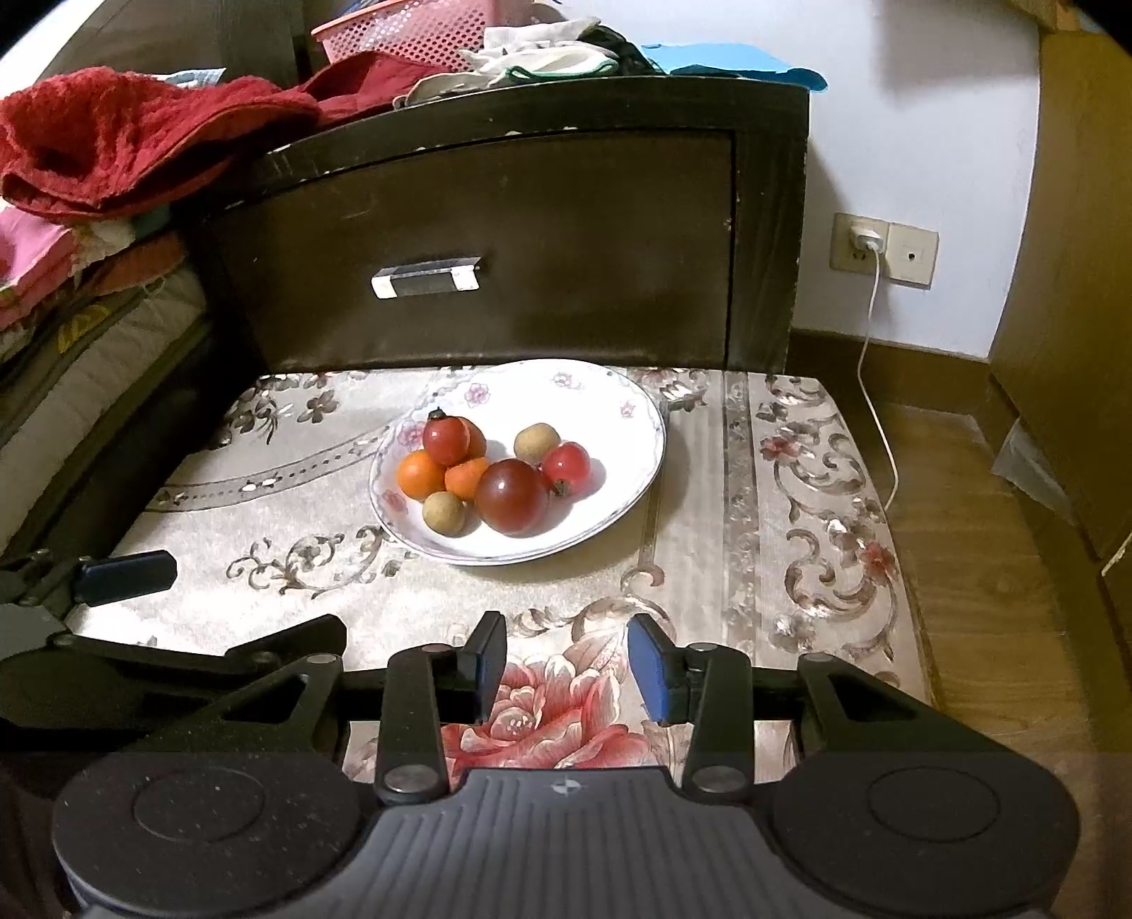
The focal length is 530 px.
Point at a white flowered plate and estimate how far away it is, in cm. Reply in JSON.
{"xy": [595, 406], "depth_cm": 34.7}
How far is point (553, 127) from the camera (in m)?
0.270
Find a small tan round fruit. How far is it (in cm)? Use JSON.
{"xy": [442, 512], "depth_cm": 28.5}
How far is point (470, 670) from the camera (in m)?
0.099
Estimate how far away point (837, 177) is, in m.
0.542
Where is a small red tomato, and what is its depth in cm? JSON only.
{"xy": [567, 464], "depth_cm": 29.3}
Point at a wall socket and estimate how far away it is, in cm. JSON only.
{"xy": [910, 247], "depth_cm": 57.2}
